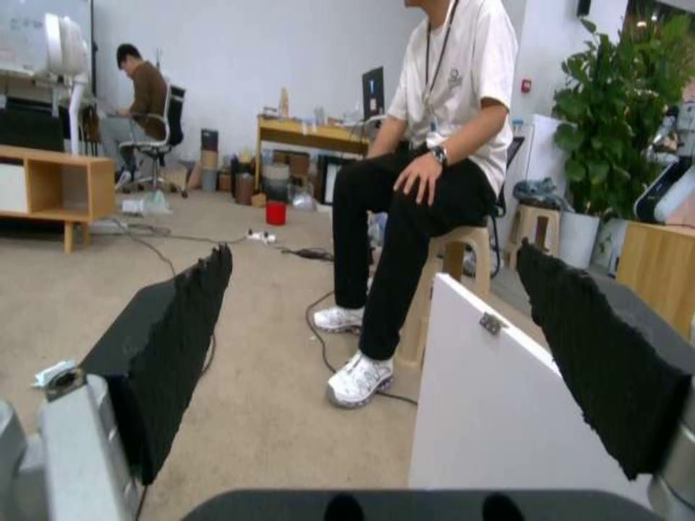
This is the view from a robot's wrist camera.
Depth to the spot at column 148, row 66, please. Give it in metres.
3.54
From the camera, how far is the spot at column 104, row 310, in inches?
55
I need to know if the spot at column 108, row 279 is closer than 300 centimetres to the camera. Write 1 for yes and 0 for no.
1
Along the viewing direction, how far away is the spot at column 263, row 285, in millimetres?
1870
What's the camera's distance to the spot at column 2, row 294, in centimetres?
142
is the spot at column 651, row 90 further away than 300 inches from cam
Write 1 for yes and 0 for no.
0
